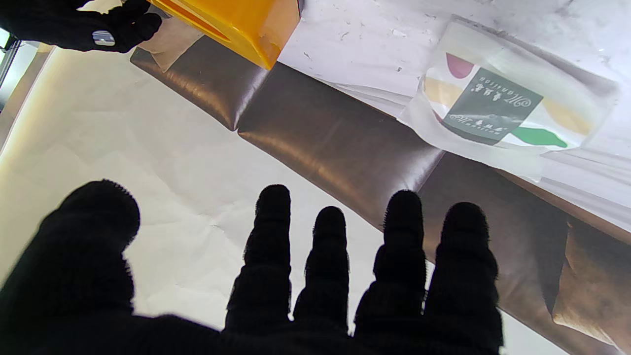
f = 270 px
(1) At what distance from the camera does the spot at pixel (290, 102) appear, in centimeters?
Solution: It's roughly 56.0 cm from the lens.
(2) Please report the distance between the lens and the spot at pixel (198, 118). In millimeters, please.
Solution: 618 mm, roughly.
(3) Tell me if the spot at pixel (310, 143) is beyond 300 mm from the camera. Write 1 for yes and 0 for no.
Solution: 1
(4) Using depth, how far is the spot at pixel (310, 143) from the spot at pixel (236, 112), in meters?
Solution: 0.189 m
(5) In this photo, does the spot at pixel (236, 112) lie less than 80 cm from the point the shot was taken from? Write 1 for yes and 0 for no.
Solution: 1
